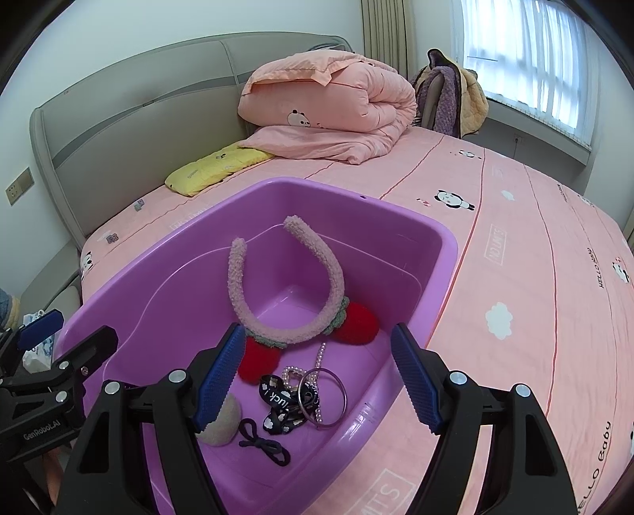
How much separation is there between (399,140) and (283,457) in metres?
1.26

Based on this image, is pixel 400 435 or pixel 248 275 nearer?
pixel 400 435

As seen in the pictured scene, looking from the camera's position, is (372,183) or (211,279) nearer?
(211,279)

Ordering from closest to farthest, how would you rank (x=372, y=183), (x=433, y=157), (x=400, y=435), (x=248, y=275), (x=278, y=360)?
(x=400, y=435), (x=278, y=360), (x=248, y=275), (x=372, y=183), (x=433, y=157)

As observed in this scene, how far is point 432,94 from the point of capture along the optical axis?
1.06m

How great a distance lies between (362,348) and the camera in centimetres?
32.6

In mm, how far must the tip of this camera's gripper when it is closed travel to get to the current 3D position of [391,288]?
179

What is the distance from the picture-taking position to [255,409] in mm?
267

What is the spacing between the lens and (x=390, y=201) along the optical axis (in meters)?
0.61

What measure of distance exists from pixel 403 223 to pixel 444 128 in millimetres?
1453

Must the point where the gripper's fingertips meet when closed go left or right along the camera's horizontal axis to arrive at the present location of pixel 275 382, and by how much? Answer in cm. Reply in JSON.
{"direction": "left", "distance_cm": 5.1}

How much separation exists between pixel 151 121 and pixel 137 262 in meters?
0.85

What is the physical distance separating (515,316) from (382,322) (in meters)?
0.27

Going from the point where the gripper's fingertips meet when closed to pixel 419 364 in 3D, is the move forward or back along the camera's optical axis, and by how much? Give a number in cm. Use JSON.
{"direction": "back", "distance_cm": 4.7}

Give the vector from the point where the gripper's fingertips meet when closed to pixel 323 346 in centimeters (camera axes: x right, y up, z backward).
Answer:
(0.6, -7.0, -20.1)

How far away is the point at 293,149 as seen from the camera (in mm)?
838

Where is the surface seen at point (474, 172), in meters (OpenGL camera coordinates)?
(0.609, 0.383, -0.757)

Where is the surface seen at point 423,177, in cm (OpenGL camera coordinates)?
(34.8, 30.8, -71.4)

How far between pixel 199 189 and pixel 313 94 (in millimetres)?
512

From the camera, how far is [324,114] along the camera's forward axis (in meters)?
0.73

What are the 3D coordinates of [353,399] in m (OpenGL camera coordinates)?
(0.044, -0.161, -0.273)

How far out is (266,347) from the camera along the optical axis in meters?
0.30

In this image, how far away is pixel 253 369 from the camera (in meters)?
0.28

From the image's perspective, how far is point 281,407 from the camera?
239mm

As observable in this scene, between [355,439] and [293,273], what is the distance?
1.023ft

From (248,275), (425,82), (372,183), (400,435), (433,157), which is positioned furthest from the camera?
(425,82)

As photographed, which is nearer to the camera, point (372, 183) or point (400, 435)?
point (400, 435)
